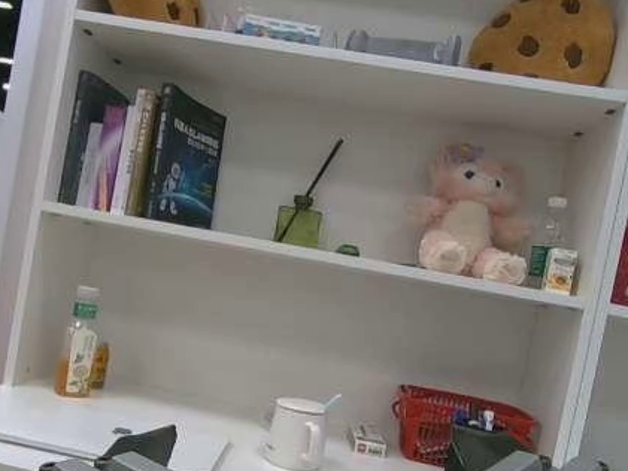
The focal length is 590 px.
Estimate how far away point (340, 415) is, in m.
1.19
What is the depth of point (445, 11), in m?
1.15
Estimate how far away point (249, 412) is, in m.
1.16
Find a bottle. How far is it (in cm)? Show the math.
Pixel: (79, 345)
Opposite edges: (70, 395), (89, 288)
Size in the image = sqrt((89 - 70)^2 + (395 - 288)^2) = 109 px
Physical size: about 19.1 cm
Distance = focal length * physical size / size in the image = 590 * 19.1 / 109 = 103.4 cm
